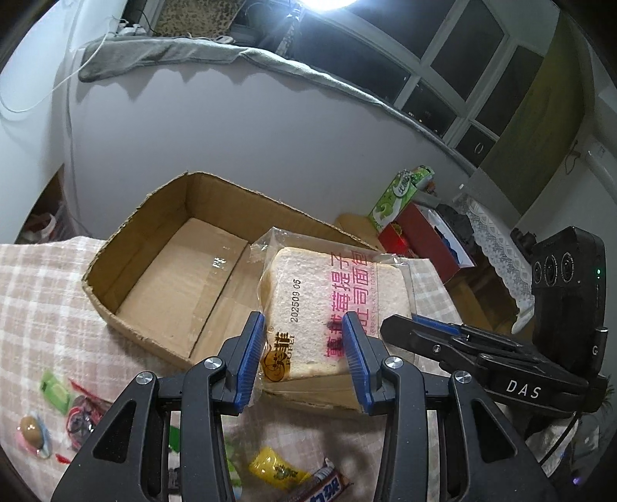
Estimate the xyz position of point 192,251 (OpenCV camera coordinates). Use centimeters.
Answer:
(-11.6, -0.6, 22.9)

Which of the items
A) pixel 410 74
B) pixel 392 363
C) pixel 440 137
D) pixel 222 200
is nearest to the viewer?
pixel 392 363

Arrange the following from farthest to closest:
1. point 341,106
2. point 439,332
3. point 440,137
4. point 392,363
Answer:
point 440,137
point 341,106
point 439,332
point 392,363

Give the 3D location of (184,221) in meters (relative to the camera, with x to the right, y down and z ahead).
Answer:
(-0.137, -0.041, 0.247)

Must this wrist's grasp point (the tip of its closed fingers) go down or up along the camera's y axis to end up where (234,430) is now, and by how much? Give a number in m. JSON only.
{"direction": "down", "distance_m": 0.100}

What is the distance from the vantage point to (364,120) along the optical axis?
605 mm

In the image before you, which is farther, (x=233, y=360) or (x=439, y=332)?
(x=439, y=332)

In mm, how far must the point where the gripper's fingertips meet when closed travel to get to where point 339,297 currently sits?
24

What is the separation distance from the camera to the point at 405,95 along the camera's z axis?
1257 mm

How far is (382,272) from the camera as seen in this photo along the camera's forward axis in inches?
6.04

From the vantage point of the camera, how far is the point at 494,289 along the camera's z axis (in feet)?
3.684

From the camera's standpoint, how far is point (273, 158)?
0.629m

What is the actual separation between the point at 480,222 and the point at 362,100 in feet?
2.909

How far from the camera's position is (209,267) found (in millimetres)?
226

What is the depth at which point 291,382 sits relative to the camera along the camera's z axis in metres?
0.116

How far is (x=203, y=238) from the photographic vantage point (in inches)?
9.63

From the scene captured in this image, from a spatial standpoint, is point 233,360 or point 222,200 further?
point 222,200

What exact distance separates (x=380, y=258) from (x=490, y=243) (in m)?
1.151

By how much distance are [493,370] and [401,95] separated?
5.781 feet

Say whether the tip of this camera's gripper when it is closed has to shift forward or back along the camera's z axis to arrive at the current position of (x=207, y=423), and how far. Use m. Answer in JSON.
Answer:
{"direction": "back", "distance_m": 0.081}

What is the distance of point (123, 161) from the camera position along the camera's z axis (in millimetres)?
461

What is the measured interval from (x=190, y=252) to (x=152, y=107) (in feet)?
1.494

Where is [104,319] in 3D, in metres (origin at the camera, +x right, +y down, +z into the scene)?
(-0.165, 0.052, 0.139)

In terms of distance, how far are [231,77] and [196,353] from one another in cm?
55.7

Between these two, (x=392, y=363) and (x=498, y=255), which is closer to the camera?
(x=392, y=363)

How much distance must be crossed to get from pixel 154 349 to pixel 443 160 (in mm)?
1074

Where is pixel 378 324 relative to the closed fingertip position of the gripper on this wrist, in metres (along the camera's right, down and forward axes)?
(0.047, 0.007, 0.009)
